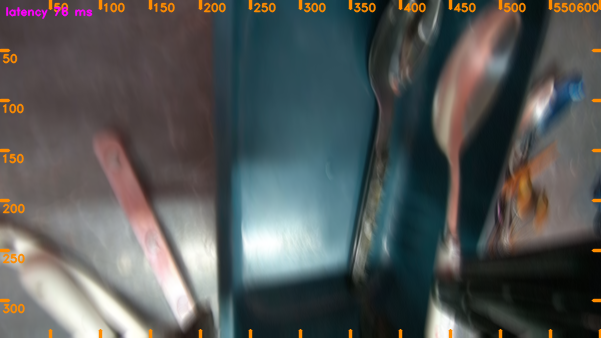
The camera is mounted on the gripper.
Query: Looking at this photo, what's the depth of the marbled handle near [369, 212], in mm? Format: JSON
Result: {"estimate_mm": 175}
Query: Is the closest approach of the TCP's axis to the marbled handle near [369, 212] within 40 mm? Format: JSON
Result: {"estimate": false}
